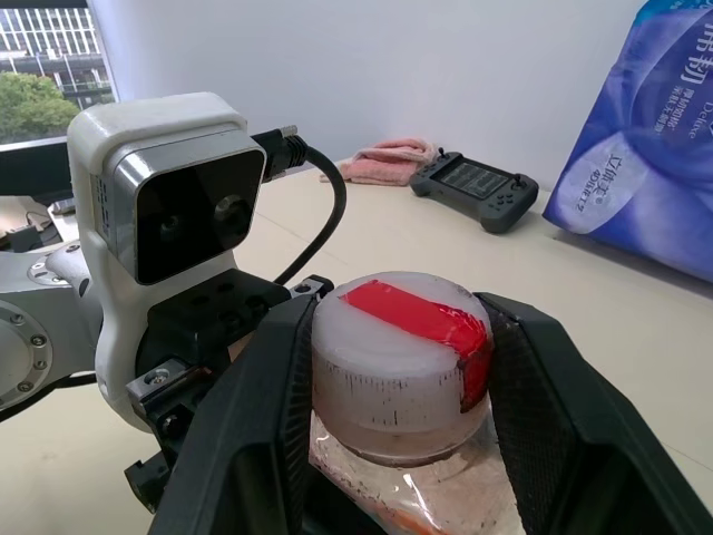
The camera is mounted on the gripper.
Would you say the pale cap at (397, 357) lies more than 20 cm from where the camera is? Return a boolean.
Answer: False
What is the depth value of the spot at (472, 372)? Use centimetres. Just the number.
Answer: 8.0
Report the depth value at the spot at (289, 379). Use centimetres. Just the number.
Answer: 6.7
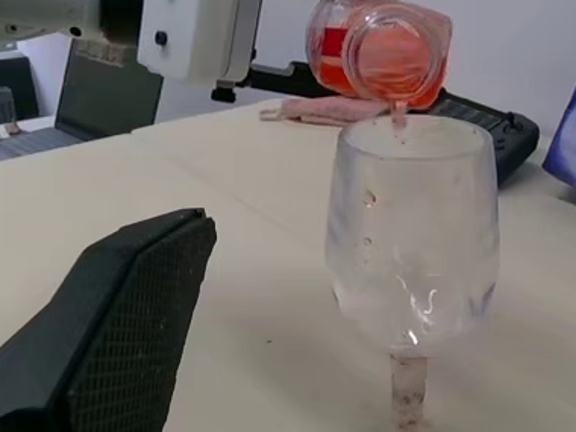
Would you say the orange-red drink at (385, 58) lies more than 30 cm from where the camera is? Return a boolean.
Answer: False
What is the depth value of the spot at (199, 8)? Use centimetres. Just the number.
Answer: 20.8
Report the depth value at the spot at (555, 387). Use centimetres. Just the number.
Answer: 33.0
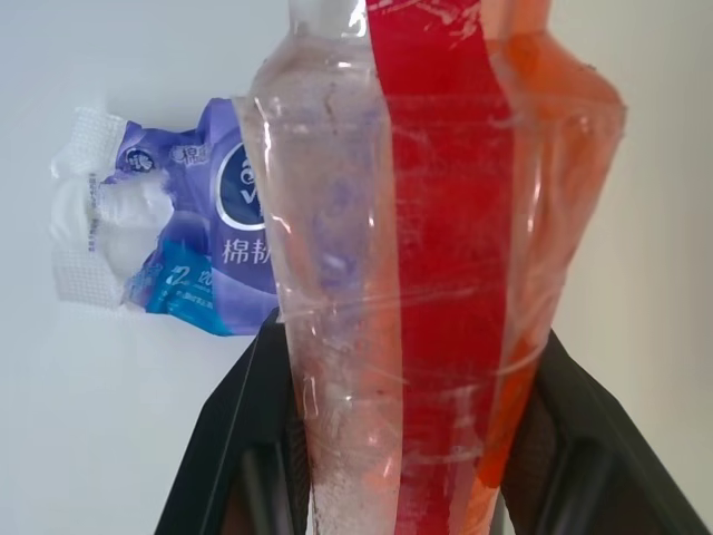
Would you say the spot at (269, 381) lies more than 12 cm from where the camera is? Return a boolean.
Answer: False
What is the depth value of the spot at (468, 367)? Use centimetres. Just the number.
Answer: 6.0
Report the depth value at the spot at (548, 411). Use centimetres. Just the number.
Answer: 6.2
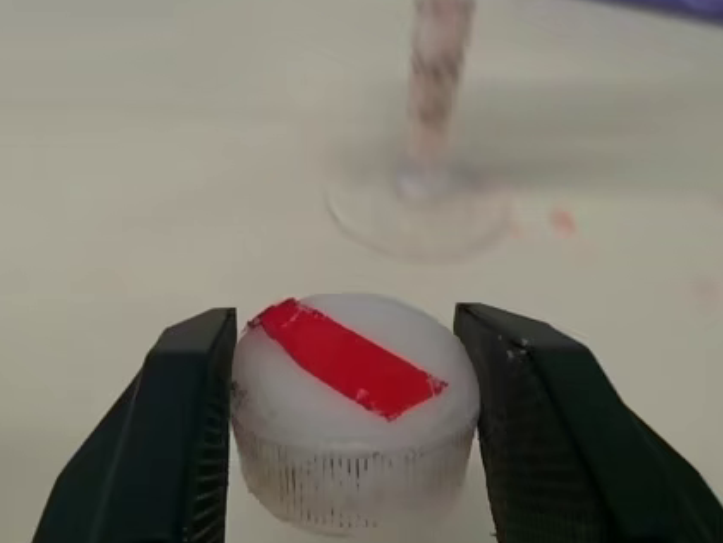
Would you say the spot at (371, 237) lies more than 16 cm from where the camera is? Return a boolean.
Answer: True
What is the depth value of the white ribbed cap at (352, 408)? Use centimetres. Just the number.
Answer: 8.2
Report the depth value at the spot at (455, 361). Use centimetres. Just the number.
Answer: 8.9
